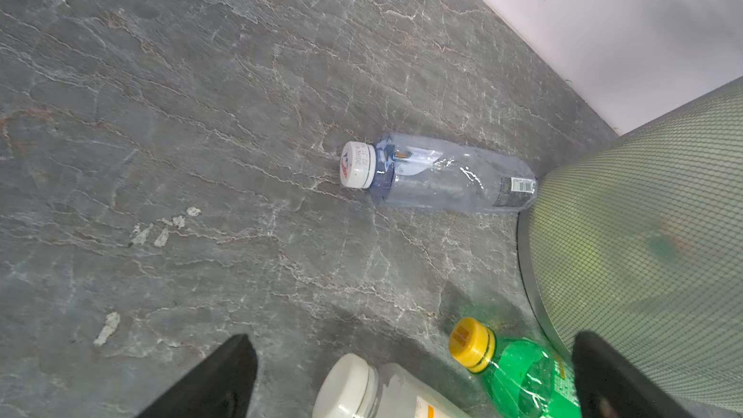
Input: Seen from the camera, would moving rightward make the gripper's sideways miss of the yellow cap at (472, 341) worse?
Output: no
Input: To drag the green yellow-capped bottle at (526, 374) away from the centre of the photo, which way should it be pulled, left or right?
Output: right
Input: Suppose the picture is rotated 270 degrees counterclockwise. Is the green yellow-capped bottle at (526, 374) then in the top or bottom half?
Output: bottom
